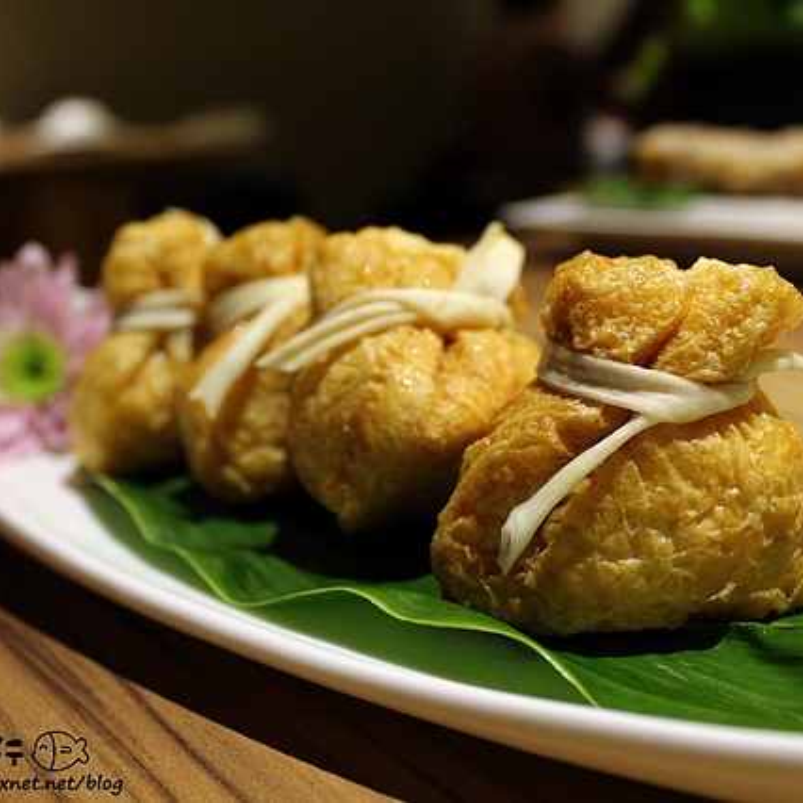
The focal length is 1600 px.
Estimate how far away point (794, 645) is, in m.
0.240
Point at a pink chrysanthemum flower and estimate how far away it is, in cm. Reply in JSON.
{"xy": [10, 355], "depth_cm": 37.2}
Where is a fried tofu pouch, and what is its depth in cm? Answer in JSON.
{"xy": [658, 483], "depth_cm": 23.8}
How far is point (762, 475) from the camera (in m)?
0.240
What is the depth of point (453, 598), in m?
0.255
